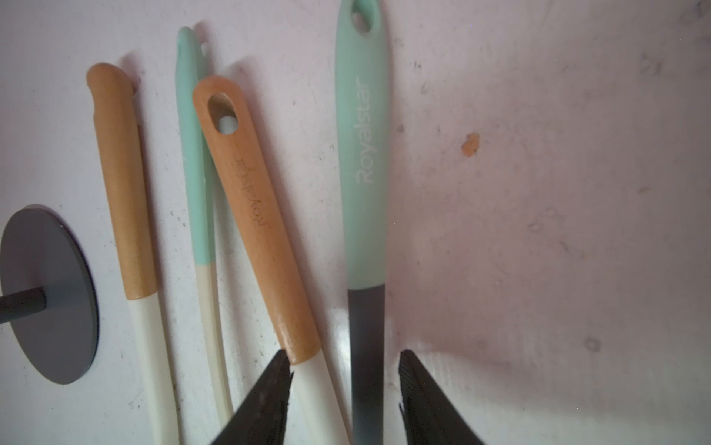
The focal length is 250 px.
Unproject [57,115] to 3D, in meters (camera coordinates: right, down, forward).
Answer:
(-0.218, -0.075, 0.189)

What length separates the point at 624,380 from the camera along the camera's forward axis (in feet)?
0.29

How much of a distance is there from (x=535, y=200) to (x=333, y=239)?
8.3 centimetres

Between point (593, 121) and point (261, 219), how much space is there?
0.415 feet

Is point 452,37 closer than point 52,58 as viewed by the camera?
Yes

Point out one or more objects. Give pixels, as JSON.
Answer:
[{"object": "skimmer", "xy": [362, 153]}]

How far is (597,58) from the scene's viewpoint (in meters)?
0.08

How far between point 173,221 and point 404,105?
147 millimetres

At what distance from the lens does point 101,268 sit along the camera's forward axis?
7.23 inches

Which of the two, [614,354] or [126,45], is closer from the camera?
[614,354]

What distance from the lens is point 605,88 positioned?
8.2 centimetres

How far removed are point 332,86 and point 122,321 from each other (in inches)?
8.32

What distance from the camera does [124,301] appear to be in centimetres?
17.8

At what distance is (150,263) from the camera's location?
153mm

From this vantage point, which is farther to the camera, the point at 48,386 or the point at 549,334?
the point at 48,386

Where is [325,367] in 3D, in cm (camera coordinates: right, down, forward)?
(-0.9, 6.5, 12.0)

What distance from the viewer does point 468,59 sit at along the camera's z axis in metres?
0.09

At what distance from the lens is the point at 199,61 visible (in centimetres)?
12.3
